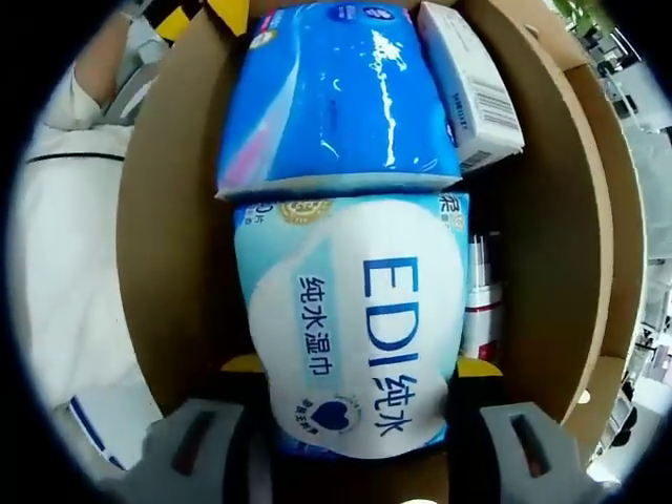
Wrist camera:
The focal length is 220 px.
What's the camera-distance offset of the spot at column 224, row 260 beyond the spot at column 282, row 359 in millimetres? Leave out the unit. 30
